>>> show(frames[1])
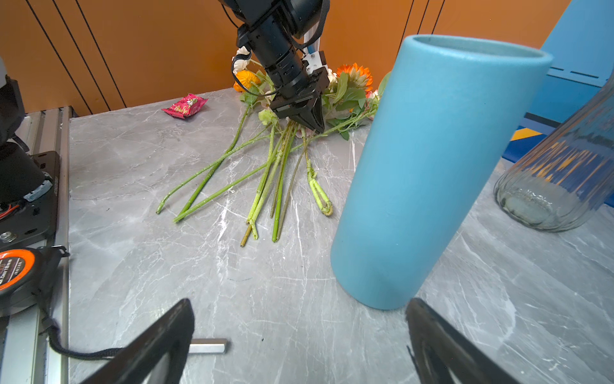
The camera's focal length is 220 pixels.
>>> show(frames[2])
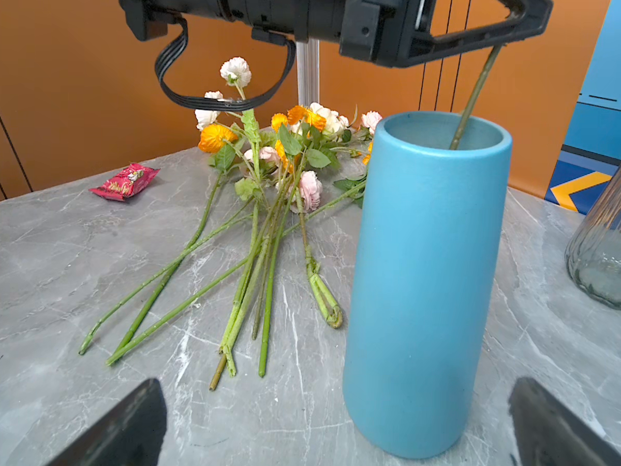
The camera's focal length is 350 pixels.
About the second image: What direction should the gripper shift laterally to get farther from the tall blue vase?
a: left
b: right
a
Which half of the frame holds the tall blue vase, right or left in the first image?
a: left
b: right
b
